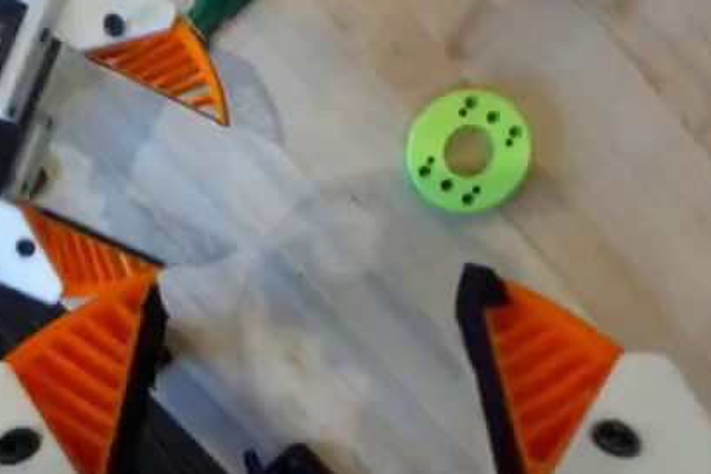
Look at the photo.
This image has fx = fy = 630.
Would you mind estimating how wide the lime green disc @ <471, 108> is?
9.0 cm
